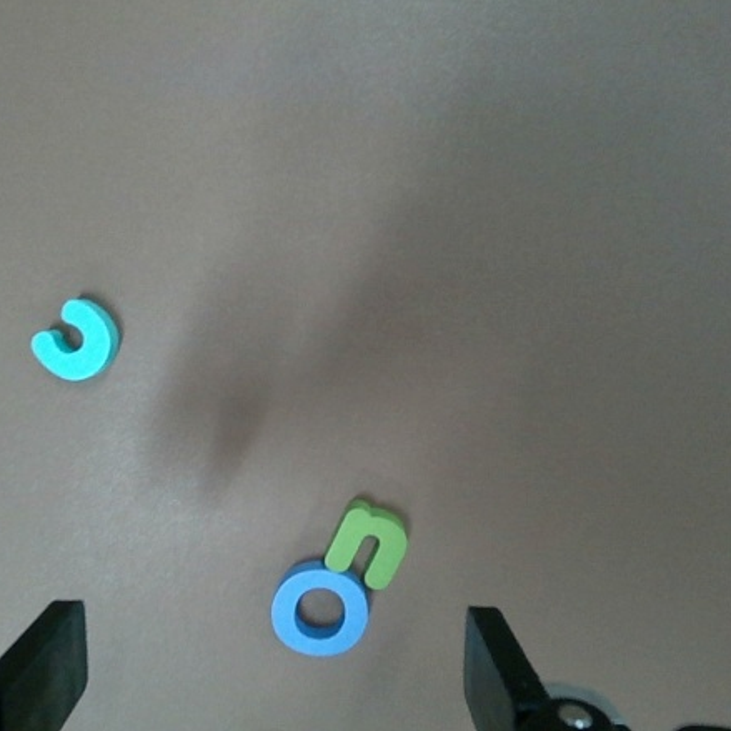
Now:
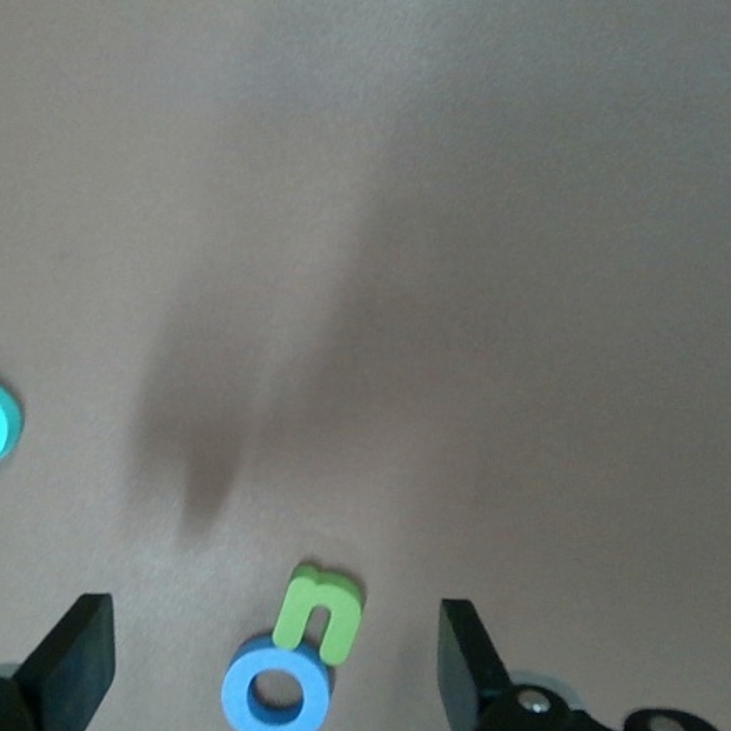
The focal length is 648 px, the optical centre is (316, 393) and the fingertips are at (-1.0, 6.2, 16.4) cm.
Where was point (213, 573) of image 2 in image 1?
[275, 499]
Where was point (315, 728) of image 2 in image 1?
[352, 643]
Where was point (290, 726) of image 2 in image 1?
[330, 641]
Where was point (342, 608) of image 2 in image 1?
[390, 540]
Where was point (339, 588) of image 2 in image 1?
[390, 522]
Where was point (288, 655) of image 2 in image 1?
[336, 577]
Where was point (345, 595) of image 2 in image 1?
[394, 528]
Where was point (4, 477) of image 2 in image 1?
[96, 392]
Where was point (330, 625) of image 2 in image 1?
[377, 553]
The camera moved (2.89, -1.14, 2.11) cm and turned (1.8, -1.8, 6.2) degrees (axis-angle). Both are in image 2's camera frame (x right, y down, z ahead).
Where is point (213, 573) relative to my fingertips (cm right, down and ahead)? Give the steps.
In image 1: (275, 499)
Lens distortion: small
Without the rotation = (275, 499) rotated by (-1.8, 1.8, -6.2) degrees = (308, 523)
Shift in x = 308 - 213 = 95 px
Pixels from centre = 308 - 316 = -8 px
Depth = (focal length × move right - pixels from centre × move ahead) / shift = (648 × 2.89 - (-8) × 2.11) / 95 = (1872.72 - (-16.88)) / 95 = 1889.6 / 95 = 19.9 cm
Right of the camera = (x - centre x) × depth / focal length = (213 - 316) × 19.9 / 648 = -3.2 cm
Down from the camera = (y - centre y) × depth / focal length = (573 - 393) × 19.9 / 648 = 5.5 cm
From the fingertips = (right, down, depth) - fingertips = (-3.2, 5.5, 19.9) - (-1.0, 6.2, 16.4) = (-2.2, -0.7, 3.5) cm
Is that point where the fingertips would close? no
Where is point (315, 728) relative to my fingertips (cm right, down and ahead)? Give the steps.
In image 1: (352, 643)
Lens distortion: small
Without the rotation = (352, 643) rotated by (-1.8, 1.8, -6.2) degrees = (401, 661)
Shift in x = 401 - 315 = 86 px
Pixels from centre = 401 - 316 = 85 px
Depth = (focal length × move right - pixels from centre × move ahead) / shift = (648 × 2.89 - 85 × 2.11) / 86 = (1872.72 - 179.35) / 86 = 1693.37 / 86 = 19.7 cm
Right of the camera = (x - centre x) × depth / focal length = (315 - 316) × 19.7 / 648 = 0.0 cm
Down from the camera = (y - centre y) × depth / focal length = (728 - 393) × 19.7 / 648 = 10.2 cm
From the fingertips = (right, down, depth) - fingertips = (0.0, 10.2, 19.7) - (-1.0, 6.2, 16.4) = (1.0, 4.0, 3.3) cm
Is that point where the fingertips would close? no
